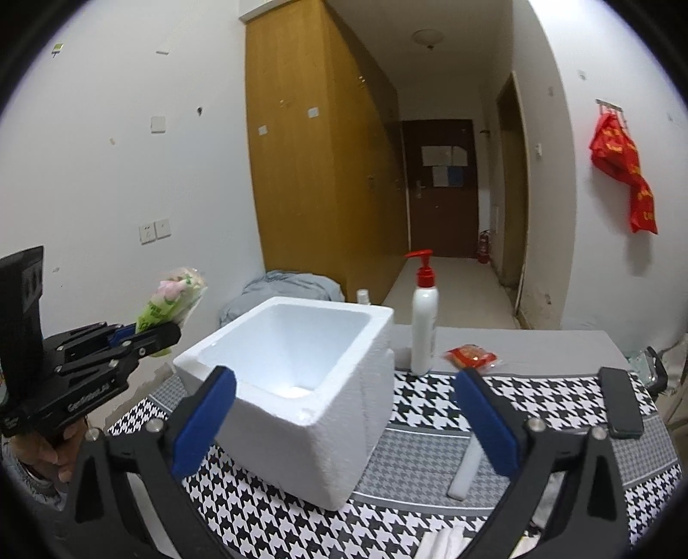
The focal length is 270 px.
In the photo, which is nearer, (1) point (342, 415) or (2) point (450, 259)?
(1) point (342, 415)

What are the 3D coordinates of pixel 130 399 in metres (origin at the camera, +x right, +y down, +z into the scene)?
(-0.966, 0.481, 0.825)

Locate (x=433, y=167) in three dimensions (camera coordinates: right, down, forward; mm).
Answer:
(1246, -1756, 3263)

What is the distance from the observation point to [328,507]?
7.84 inches

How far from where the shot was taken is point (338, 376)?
0.187m

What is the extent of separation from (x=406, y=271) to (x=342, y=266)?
6.252 feet

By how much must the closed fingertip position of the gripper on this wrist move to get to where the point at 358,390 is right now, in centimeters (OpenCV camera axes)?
(1.1, 4.3, 7.6)

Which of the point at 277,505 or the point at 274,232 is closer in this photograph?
the point at 277,505

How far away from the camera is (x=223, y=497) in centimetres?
21.4

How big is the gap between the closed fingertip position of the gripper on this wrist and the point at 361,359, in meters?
0.080

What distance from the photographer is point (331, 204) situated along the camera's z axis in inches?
55.51

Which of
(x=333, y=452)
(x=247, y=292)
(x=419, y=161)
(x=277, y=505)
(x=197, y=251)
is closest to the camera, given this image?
(x=333, y=452)

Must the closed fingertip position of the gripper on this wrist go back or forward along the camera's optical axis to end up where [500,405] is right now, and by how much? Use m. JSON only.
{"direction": "back", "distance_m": 0.054}

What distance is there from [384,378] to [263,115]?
1.688m

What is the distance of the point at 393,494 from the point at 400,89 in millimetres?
4240

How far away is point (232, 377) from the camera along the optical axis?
10.5cm

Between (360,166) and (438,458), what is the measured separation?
71.26 inches

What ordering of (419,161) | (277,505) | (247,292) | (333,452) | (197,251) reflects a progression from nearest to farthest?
1. (333,452)
2. (277,505)
3. (197,251)
4. (247,292)
5. (419,161)

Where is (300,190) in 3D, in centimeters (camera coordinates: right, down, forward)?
(-25.5, -59.5, 144.3)

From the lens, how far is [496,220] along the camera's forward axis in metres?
2.772

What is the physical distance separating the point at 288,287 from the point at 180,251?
0.650 m

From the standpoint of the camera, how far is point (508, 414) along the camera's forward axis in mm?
70

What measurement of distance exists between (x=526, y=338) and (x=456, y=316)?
1746mm

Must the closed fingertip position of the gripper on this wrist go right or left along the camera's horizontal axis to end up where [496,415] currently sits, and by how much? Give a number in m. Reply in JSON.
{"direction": "right", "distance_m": 0.051}

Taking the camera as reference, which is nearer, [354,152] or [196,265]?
[196,265]

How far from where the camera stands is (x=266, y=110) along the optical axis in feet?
4.269

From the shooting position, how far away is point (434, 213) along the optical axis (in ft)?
11.507
